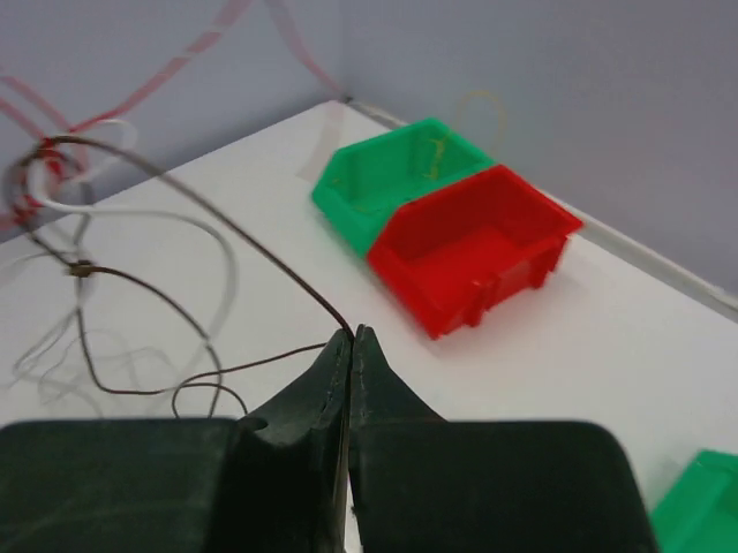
the surface at column 328, row 40 camera depth	0.713 metres
3D dist the surface at column 644, row 437 to the surface at column 190, row 188	0.569 metres
the surface at column 190, row 188/the surface at column 217, row 297 closer to camera	the surface at column 217, row 297
the surface at column 710, row 335 distance from viewpoint	0.442 metres
the surface at column 348, row 65 vs the surface at column 644, row 437 farther	the surface at column 348, row 65
the surface at column 276, row 22 depth	0.637 metres
